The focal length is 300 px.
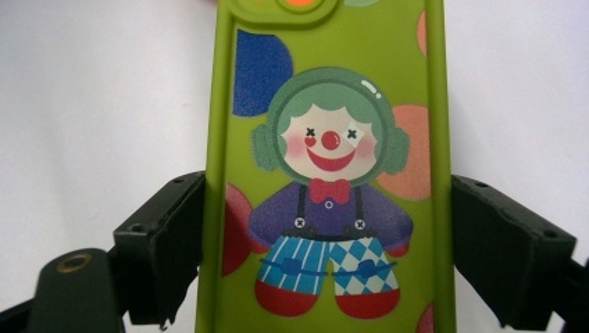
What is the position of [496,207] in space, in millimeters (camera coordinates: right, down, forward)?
(44, 9, 65)

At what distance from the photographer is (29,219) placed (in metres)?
0.165

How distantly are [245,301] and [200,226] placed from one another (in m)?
0.022

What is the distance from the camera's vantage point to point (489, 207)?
6.7 centimetres

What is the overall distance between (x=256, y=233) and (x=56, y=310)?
4.2 centimetres

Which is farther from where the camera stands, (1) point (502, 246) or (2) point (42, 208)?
(2) point (42, 208)

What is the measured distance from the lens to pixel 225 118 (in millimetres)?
83

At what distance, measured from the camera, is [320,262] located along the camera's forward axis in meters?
0.077

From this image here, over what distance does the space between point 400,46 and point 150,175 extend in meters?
0.146

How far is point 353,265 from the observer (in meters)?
0.077

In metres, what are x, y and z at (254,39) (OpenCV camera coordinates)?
(-0.011, -0.036, 0.086)

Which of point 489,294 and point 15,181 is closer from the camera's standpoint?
point 489,294

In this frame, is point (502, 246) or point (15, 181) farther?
point (15, 181)

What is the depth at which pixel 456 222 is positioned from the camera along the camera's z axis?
0.077 metres

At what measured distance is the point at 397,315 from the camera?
0.247 ft

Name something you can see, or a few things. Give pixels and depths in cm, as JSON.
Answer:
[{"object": "lime-green phone case", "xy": [334, 158], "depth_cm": 8.0}]

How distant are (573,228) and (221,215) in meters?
0.189

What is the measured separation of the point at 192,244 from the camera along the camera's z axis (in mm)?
74
